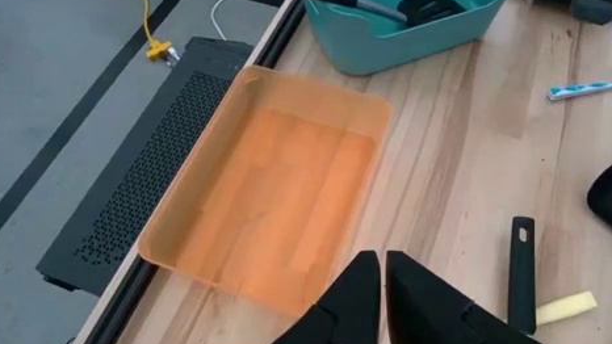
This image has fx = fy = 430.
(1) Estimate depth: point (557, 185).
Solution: 47.8 centimeters
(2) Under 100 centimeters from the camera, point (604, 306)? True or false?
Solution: true
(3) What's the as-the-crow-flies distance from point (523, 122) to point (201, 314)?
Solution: 44.8 centimeters
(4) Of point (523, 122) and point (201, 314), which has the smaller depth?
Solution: point (201, 314)
